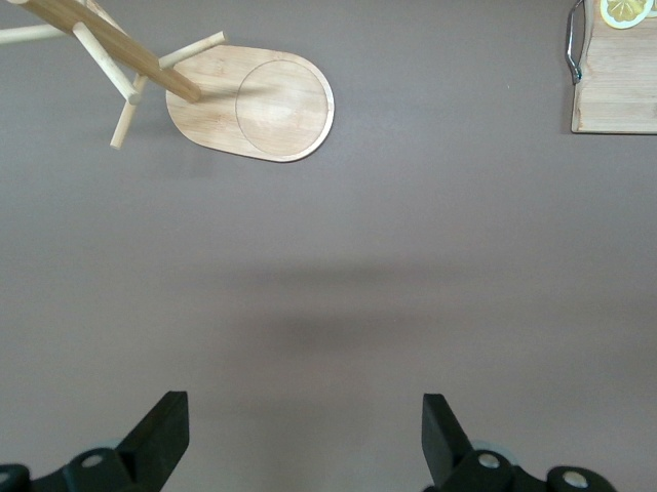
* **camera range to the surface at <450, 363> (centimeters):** 57.4
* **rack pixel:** <256, 101>
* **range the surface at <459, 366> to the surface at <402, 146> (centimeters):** 32.3
